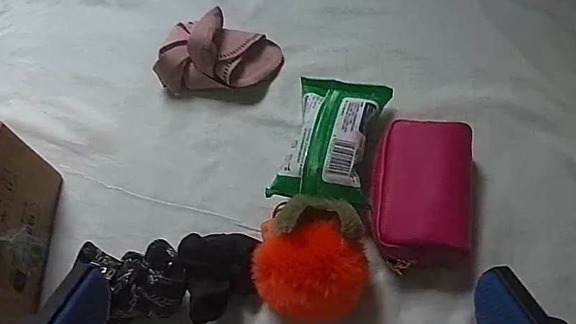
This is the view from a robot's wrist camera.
> Tell me the distance from the viewpoint to the orange pompom @ (308,272). Answer in centimeters. A rough figure will do.
Around 25 centimeters
> Before the grasp: does the orange pompom @ (308,272) fit within a 4.5 centimeters grip aperture?
No
> How far would I have to move to get from the green wipes pack @ (328,147) to the orange pompom @ (308,272) in a straight line? Answer in centimeters. A rough figure will do.
Around 10 centimeters
> Guess how far the green wipes pack @ (328,147) is from the lens. Answer in centimeters. A rough figure will do.
Around 31 centimeters
